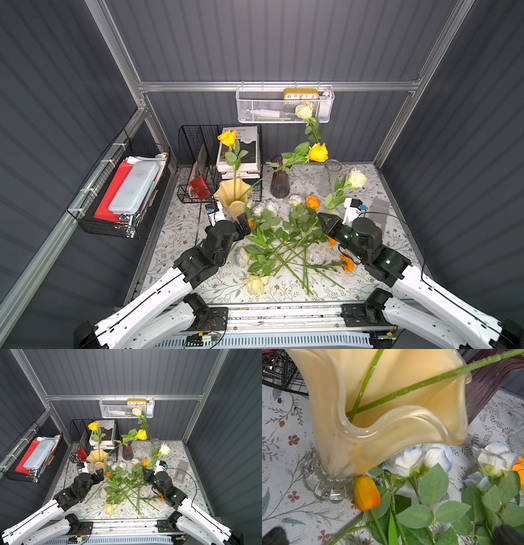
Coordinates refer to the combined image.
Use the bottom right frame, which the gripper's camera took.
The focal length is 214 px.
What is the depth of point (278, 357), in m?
0.36
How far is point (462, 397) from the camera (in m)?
0.15
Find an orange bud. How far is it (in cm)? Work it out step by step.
Pixel: (367, 492)
Edges: (355, 497), (376, 487)
Size in the image = sqrt((376 - 355)^2 + (497 - 487)^2) = 23 px
True size: about 3.1 cm
Depth = focal length * true size / size in the image = 214 * 3.1 / 23 = 28.8 cm
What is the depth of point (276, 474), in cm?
29.0
